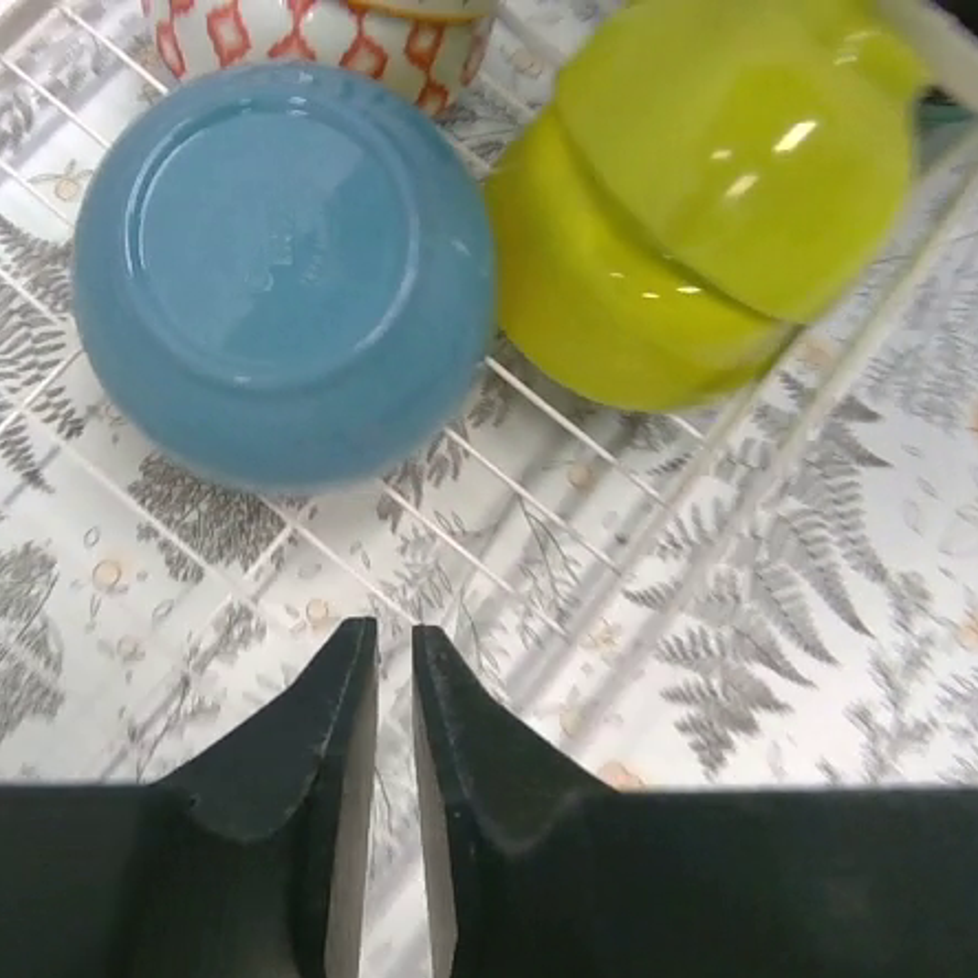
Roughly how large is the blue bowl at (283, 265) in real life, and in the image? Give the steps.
Real span ≈ 10.6 cm
Edge pixels: (285, 62), (285, 490)
Span in pixels = 490 - 62 = 428 px
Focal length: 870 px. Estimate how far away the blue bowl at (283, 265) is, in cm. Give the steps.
Distance from the camera = focal length × real span / span in pixels = 870 × 10.6 / 428 = 21.5 cm
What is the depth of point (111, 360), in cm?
21.5
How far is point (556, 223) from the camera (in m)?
0.239
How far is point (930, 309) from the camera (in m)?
0.345
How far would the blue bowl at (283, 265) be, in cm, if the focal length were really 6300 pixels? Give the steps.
Distance from the camera = focal length × real span / span in pixels = 6300 × 10.6 / 428 = 156.0 cm
